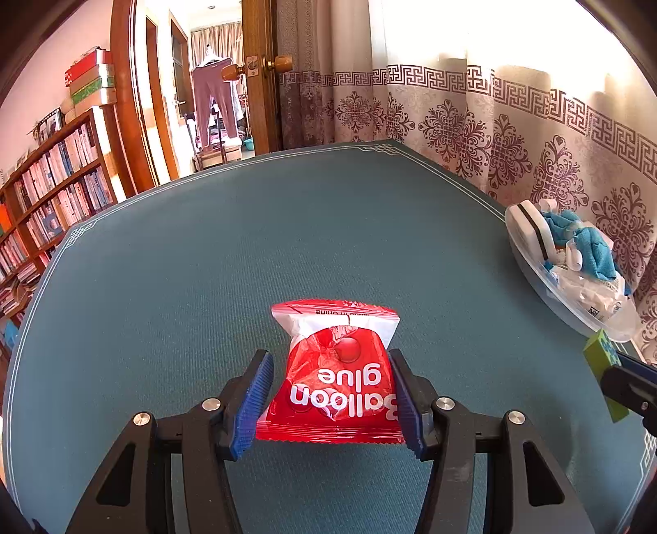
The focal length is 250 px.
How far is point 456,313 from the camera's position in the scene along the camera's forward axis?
18.1cm

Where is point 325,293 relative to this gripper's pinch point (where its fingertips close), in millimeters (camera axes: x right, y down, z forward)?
(-4, -32, 66)

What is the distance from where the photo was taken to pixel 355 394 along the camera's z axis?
0.091 meters

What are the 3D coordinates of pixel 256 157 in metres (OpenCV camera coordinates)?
(-0.142, -0.254, 0.426)

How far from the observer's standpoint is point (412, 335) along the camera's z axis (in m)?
0.168

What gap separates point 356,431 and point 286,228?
217mm

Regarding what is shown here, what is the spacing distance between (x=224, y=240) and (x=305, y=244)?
88mm

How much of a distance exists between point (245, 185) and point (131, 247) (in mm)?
188

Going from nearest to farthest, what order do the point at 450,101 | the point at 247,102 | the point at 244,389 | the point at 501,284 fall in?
the point at 244,389
the point at 501,284
the point at 450,101
the point at 247,102

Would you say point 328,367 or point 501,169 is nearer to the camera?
point 328,367

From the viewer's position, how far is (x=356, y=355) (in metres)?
0.102

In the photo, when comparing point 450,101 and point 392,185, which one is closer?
point 392,185

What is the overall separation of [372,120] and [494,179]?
48.3 centimetres

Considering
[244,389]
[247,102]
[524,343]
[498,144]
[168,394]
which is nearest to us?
[244,389]

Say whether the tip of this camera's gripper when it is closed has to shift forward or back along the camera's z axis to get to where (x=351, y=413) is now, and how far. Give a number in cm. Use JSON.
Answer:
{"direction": "back", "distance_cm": 4.4}

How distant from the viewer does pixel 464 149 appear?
0.335 m

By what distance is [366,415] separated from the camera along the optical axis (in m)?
0.087

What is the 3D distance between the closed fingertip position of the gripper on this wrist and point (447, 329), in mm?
95

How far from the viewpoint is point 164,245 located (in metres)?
0.246

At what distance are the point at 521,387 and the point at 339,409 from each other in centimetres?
14.2

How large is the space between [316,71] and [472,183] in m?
0.687

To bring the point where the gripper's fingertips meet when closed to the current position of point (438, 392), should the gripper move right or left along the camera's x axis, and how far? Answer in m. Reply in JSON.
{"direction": "right", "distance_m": 0.068}

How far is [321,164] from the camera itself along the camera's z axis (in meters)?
0.385

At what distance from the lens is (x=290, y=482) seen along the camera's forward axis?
4.12 inches

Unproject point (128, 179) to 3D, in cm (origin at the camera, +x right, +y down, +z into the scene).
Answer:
(-105.5, -57.1, 91.0)

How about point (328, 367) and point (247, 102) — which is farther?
point (247, 102)

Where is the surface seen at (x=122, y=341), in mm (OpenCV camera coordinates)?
(-179, 45, 159)
